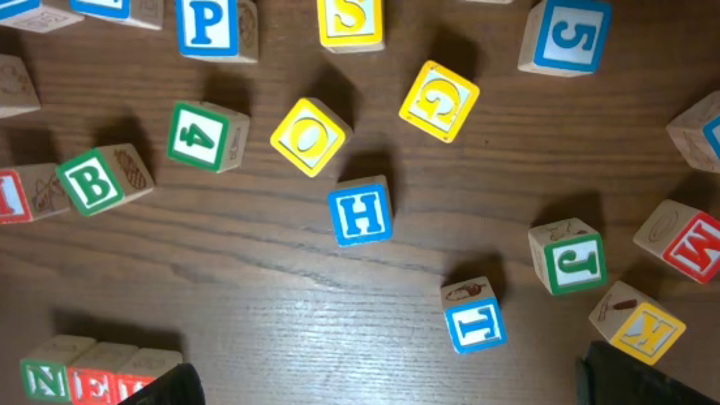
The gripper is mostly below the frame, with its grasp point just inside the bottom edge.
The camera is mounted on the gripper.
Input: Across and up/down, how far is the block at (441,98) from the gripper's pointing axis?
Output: right by 30 mm, up by 45 mm
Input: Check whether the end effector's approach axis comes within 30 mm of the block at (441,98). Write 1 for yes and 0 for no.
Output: 0
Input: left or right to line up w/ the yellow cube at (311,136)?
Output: left
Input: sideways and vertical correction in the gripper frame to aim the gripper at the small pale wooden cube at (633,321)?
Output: right by 139 mm, down by 69 mm
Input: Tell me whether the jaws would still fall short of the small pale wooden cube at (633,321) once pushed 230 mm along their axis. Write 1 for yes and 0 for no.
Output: 0
